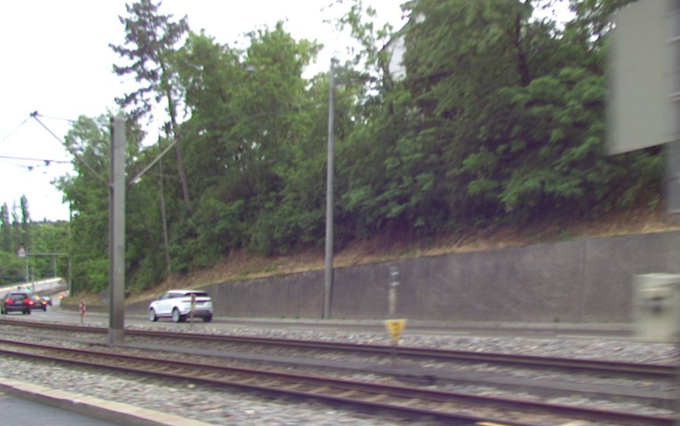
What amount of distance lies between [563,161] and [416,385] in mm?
16363

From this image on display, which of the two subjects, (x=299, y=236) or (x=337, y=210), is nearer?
(x=337, y=210)

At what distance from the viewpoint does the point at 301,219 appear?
3528 cm

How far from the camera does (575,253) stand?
2318cm

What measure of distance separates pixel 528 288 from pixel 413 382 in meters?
14.3

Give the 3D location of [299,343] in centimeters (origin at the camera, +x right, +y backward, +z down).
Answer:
(-107, -1807, 336)

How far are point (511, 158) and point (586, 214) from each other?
4.64 metres

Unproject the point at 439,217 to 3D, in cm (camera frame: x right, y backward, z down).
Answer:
(433, -2970, 20)

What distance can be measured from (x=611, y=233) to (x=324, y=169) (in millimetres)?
16030

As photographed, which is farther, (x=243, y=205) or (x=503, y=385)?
(x=243, y=205)

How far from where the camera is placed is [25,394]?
10.1 m

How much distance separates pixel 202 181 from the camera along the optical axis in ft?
163

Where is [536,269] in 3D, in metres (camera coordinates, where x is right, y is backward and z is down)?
(7.10, -24.19, 1.97)

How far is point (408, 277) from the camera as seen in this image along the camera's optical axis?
1118 inches

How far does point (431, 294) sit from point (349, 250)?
765 centimetres

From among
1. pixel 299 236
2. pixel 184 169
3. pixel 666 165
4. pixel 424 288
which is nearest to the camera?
pixel 666 165

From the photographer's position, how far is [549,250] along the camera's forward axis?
23.9 m

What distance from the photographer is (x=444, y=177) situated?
31559 mm

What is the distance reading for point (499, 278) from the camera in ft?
82.6

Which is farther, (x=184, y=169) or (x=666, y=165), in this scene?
(x=184, y=169)

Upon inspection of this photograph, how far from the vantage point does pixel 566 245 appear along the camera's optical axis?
76.8 ft

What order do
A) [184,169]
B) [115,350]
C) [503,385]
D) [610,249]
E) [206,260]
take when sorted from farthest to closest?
[184,169] → [206,260] → [610,249] → [115,350] → [503,385]

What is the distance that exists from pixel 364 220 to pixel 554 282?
40.7ft
